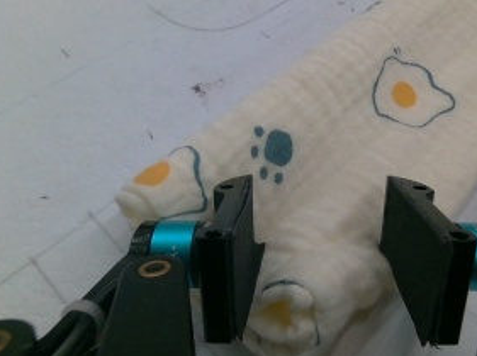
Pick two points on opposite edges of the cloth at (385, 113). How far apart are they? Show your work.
Real span ≈ 6.8 cm
Endpoints: (323, 45), (464, 201)
Span in the image = √((464 - 323)² + (201 - 45)²) = 210 px
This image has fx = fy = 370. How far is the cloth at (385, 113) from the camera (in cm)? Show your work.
Depth = focal length · real span / span in the image = 370 · 6.8 / 210 = 12.0 cm
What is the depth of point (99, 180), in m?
0.121
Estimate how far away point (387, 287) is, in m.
0.092
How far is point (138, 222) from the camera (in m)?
0.090
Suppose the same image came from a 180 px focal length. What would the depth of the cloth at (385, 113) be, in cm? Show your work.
Depth = focal length · real span / span in the image = 180 · 6.8 / 210 = 5.8 cm
